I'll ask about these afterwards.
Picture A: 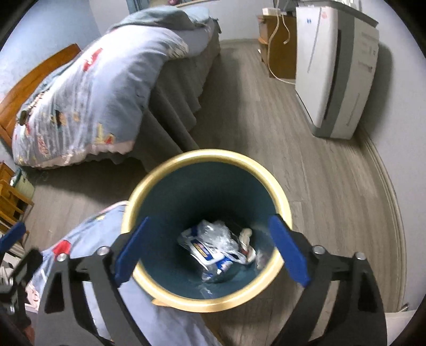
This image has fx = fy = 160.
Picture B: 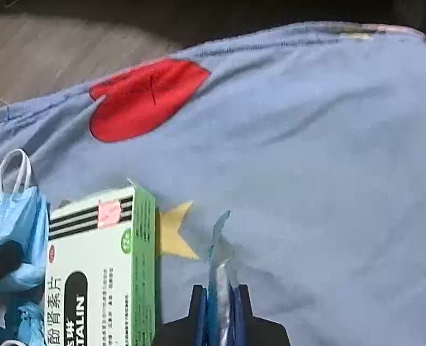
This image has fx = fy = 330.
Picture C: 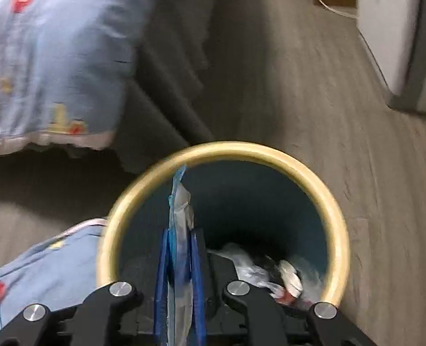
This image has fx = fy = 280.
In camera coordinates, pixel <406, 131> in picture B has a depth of 0.176 metres.
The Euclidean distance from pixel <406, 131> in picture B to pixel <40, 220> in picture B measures 0.241 metres.
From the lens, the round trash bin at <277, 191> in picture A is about 0.224 metres away.
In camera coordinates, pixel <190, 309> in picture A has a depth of 0.151 metres.
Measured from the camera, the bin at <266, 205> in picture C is 0.380 metres away.
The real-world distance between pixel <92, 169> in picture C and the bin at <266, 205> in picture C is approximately 0.533 metres.
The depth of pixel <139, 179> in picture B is 0.208 metres.
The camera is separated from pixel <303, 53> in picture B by 0.215 metres.
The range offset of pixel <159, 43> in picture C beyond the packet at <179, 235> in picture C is 0.307 metres.
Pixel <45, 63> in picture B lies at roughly 0.716 metres from the camera.
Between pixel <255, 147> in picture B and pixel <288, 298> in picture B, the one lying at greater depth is pixel <255, 147> in picture B.
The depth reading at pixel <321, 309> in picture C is 0.071 metres.
